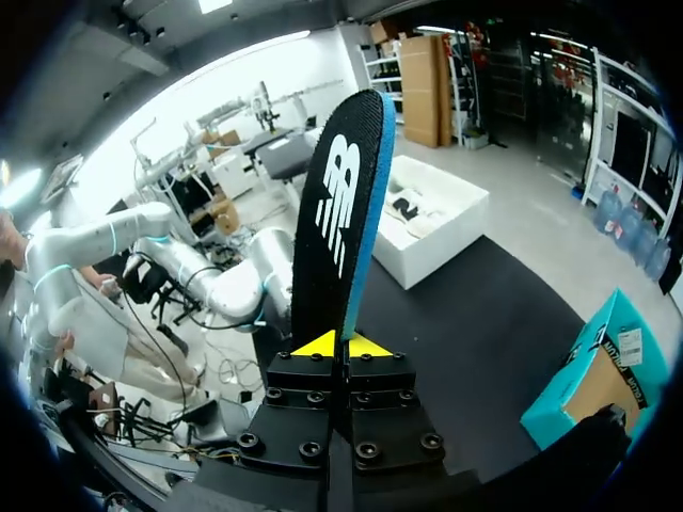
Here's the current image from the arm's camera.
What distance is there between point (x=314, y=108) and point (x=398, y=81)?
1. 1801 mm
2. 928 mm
1. 1801 mm

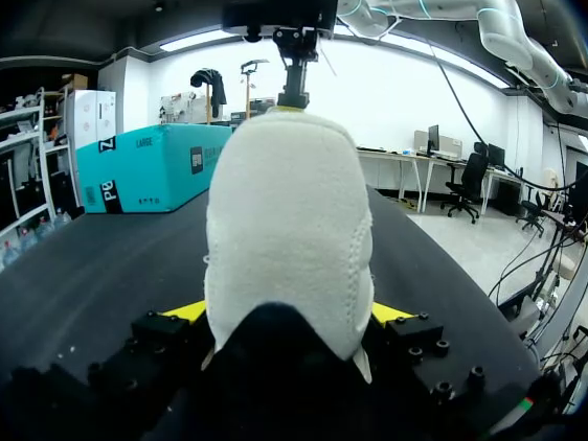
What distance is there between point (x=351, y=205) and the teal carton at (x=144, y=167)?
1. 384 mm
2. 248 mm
1. 384 mm

